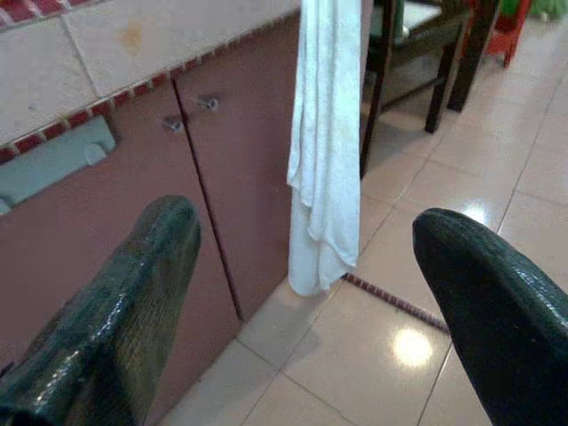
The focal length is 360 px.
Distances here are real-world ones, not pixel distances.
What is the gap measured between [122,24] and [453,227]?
0.326 meters

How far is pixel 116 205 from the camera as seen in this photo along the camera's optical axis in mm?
443

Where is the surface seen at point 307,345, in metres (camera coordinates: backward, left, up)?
(-0.855, -0.053, -0.320)

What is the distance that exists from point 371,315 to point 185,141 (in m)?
0.639

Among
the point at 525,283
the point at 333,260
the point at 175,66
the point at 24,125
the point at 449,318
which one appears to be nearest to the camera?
the point at 525,283

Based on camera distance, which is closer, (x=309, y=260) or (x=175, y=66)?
(x=175, y=66)

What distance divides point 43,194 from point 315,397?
0.675m

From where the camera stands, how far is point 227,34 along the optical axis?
0.402 meters

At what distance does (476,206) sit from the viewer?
108.3 cm

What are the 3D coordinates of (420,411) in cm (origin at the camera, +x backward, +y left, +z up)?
(-74.0, -28.2, -41.6)

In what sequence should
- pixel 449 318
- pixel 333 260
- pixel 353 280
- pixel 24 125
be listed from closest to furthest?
1. pixel 449 318
2. pixel 24 125
3. pixel 333 260
4. pixel 353 280

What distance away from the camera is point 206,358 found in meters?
0.826

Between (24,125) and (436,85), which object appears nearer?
(24,125)

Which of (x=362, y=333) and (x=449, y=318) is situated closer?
(x=449, y=318)

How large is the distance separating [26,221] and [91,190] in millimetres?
71

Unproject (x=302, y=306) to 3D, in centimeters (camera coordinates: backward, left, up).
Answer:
(-92.1, -4.3, -24.3)

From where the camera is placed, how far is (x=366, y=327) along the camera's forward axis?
0.869m

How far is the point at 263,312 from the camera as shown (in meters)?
0.920

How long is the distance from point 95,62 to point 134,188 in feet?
0.608

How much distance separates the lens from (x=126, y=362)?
61 mm

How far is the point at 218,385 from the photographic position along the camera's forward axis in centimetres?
81.8

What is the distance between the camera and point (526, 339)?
0.205 ft

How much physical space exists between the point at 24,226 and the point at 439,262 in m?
0.407
